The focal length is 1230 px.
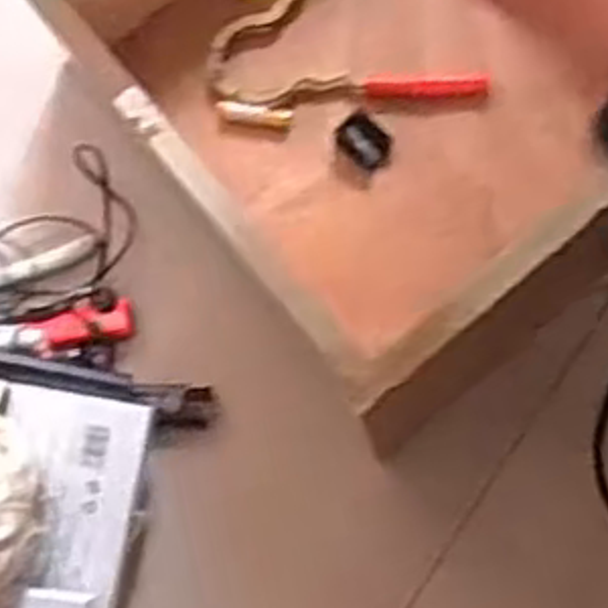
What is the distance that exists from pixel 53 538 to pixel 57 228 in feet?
0.582

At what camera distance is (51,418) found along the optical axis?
66.3 cm

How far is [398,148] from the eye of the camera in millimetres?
709

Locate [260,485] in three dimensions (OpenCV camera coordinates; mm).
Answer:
(-24, 102, 702)

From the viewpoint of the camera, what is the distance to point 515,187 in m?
0.686

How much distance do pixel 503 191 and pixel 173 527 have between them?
264 mm

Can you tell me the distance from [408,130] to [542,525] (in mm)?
237

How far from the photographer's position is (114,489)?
654 mm

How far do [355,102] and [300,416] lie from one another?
0.611 ft

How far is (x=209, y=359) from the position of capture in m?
0.709

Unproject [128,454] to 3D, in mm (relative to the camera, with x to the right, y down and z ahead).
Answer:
(-93, 79, 659)

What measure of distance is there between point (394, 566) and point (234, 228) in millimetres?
217

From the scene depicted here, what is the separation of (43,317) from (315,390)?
6.27 inches

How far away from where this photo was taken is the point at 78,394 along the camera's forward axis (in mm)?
667

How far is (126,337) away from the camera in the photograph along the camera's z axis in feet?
2.326

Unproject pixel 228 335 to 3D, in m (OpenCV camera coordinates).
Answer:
(-0.044, 0.018, 0.711)

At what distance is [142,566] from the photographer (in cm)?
69.0

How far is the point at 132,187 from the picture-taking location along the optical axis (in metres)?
0.718
